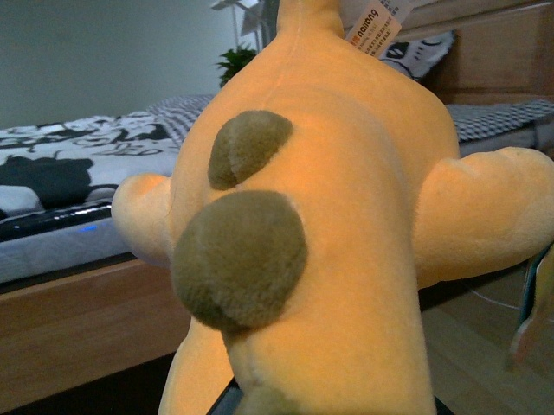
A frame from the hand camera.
Now find how far the bed at x=61, y=256 is from point x=253, y=301. Give it in millimetres. 469 mm
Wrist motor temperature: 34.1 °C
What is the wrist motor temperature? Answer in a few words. 34.1 °C
How far into the scene is point x=317, y=244, counting from the camera, in millimetres? 63 mm
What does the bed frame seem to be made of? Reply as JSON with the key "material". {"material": "wood"}
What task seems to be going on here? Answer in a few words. handling a plush toy
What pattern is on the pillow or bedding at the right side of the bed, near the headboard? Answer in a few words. a small black and white check
